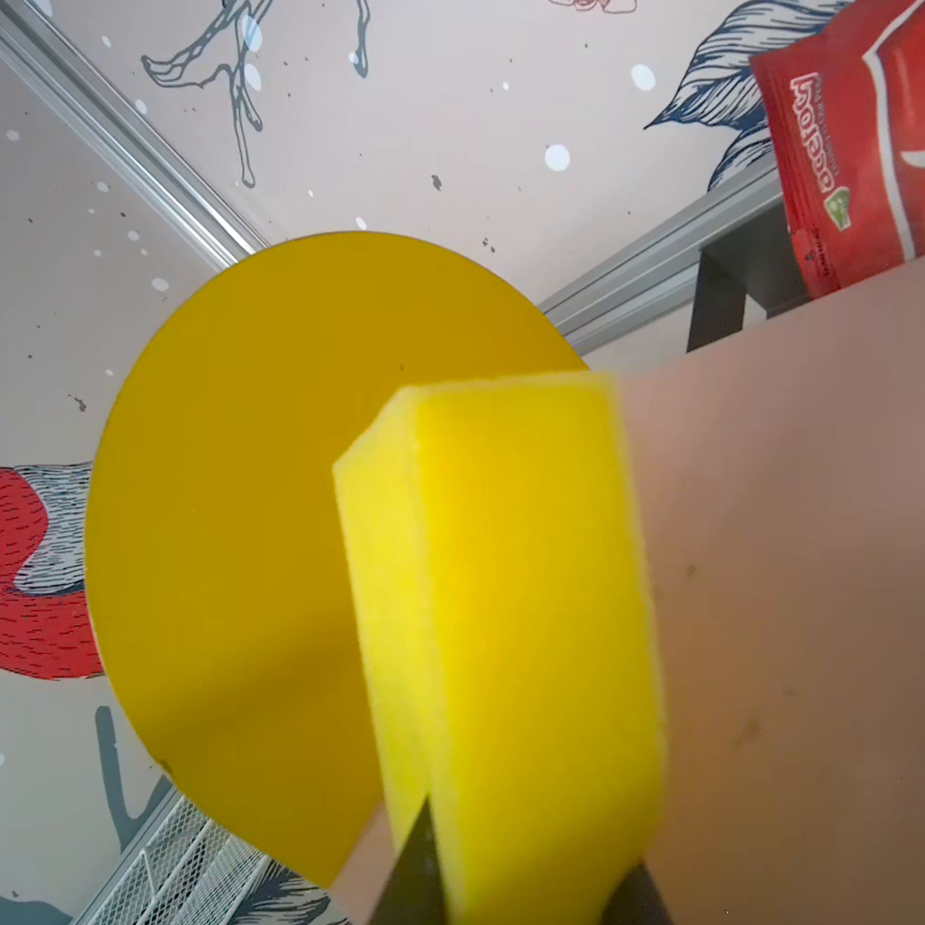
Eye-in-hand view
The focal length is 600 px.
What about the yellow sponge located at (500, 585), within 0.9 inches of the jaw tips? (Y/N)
N.
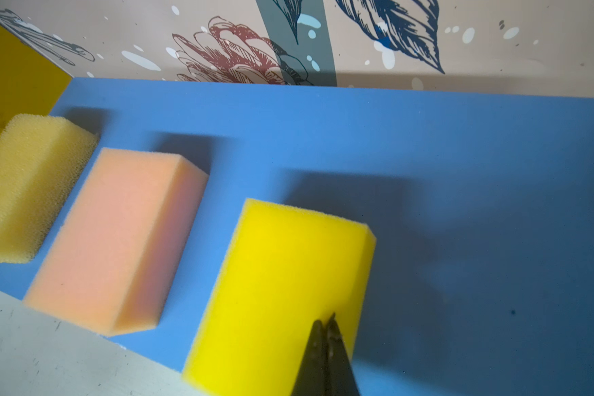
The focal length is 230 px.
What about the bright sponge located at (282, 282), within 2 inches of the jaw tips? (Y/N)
Y.
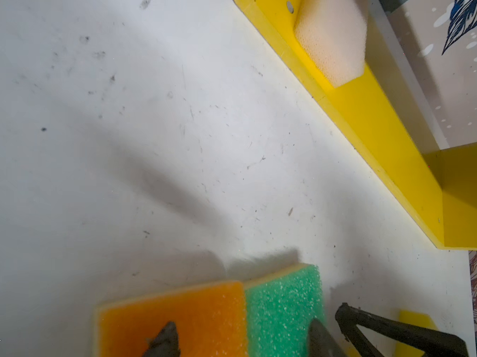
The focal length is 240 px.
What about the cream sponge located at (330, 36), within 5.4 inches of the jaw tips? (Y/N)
N.
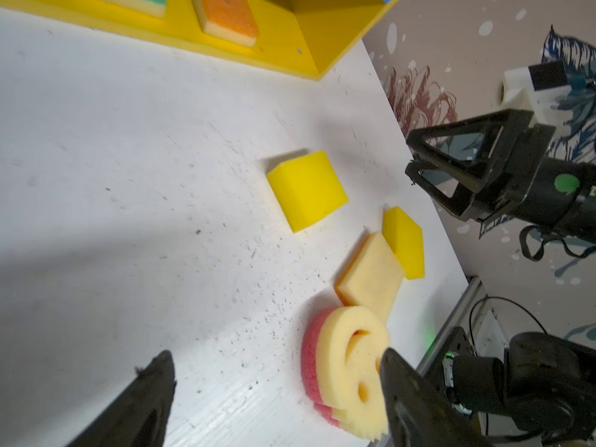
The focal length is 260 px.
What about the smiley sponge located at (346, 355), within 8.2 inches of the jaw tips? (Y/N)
Y.
